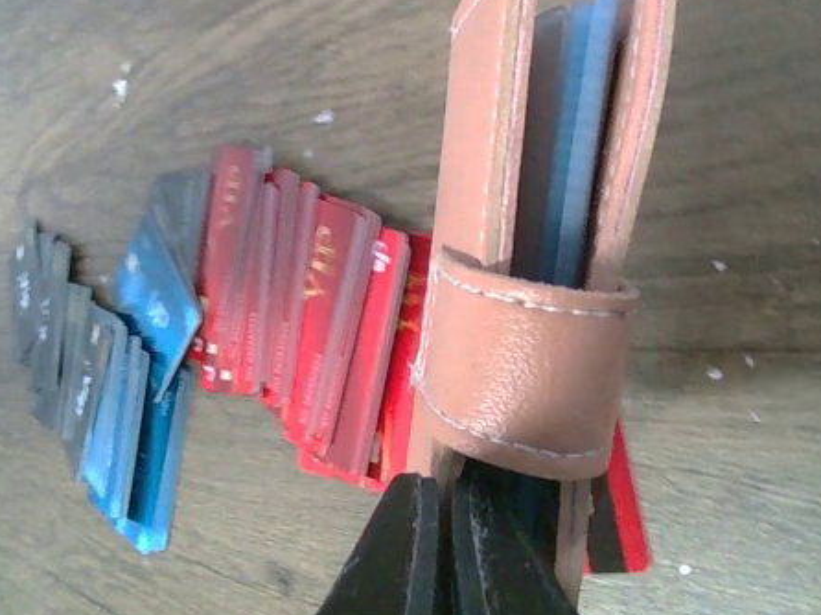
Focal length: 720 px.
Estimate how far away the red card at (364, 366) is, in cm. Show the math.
Physical span ≈ 8.5 cm
Edge pixels: (342, 467), (394, 231)
Span in pixels = √((394 - 342)² + (467 - 231)²) = 242 px
Depth = focal length · physical span / span in pixels = 720 · 8.5 / 242 = 25.3 cm
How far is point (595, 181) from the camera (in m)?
0.09
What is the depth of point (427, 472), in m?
0.09
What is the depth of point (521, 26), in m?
0.08
